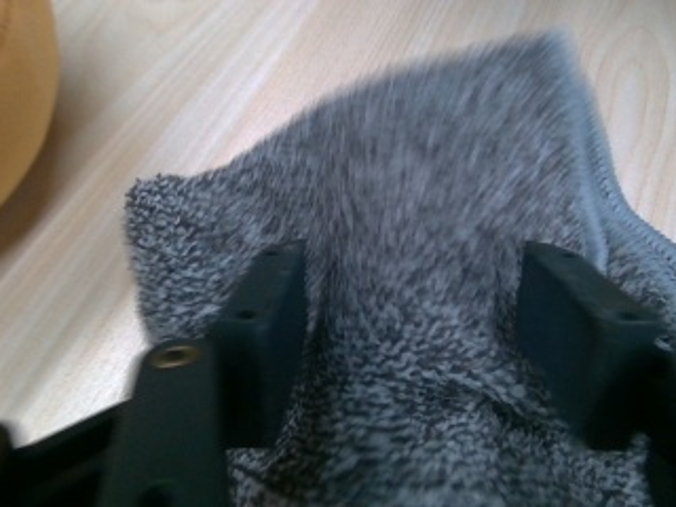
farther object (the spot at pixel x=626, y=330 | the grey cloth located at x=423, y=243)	The grey cloth located at x=423, y=243
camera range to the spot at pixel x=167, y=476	5 centimetres
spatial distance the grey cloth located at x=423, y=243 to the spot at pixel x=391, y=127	4 centimetres
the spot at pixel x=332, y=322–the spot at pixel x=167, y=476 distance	6 centimetres
